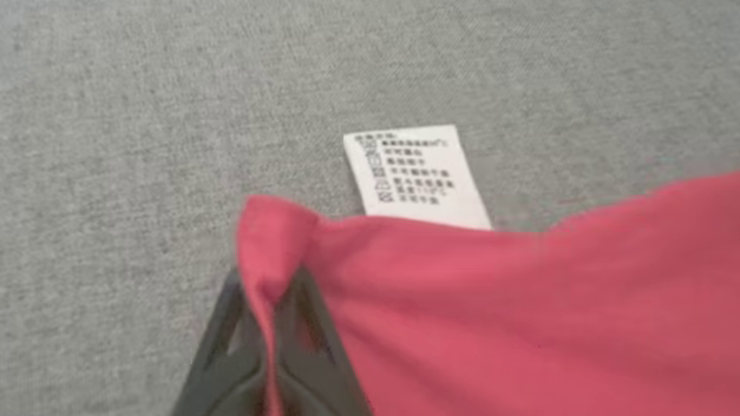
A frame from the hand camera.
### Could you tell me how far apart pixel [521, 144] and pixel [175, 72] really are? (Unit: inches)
3 in

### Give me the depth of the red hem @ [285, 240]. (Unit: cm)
10 cm

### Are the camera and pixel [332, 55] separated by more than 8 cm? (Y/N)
Y

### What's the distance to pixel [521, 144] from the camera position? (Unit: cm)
13 cm

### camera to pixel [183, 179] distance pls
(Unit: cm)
12 cm

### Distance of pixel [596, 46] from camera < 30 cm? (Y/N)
Y

